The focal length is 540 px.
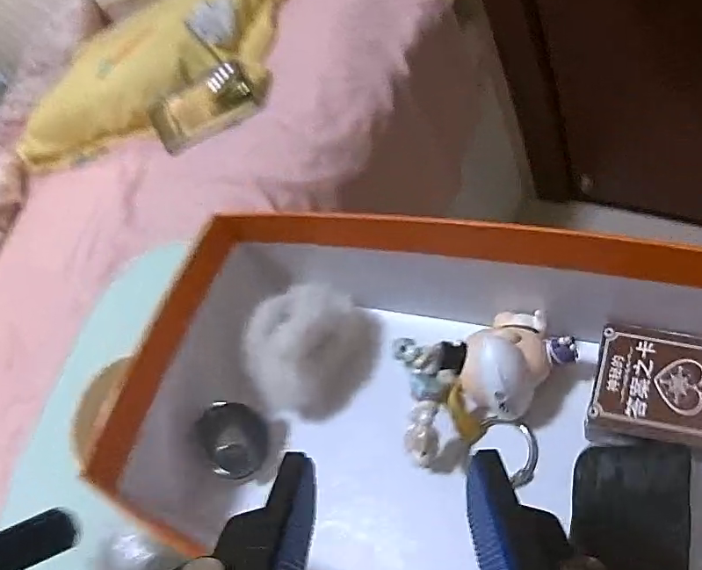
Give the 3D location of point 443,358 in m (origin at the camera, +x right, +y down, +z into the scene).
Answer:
(0.036, 0.028, 0.207)

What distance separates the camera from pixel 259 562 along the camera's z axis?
77 millimetres

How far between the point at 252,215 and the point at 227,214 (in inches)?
0.53

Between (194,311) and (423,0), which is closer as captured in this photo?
(194,311)

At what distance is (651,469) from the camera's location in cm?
14.5

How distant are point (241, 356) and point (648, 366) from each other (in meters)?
0.17

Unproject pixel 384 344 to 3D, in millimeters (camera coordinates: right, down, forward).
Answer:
(15, 27, 243)

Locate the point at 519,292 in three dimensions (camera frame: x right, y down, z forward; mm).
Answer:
(64, 2, 199)

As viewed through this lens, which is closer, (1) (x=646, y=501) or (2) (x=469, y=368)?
(1) (x=646, y=501)

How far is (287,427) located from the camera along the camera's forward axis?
240 mm

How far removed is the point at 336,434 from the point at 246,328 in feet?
0.21

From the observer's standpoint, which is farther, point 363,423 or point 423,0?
point 423,0

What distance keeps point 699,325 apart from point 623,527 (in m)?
0.08

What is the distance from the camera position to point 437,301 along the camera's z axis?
0.749 feet

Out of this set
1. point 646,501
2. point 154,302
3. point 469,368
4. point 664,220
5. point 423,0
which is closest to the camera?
point 646,501

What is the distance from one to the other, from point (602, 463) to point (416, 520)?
7.6cm

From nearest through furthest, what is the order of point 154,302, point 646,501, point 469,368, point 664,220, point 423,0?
point 646,501, point 469,368, point 154,302, point 423,0, point 664,220

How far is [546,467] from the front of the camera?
183 mm

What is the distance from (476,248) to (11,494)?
33.4 centimetres

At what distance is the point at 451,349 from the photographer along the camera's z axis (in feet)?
0.68

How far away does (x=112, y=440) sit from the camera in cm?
19.4

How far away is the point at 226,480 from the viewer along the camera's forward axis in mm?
236

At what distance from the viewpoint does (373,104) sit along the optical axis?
0.53 meters
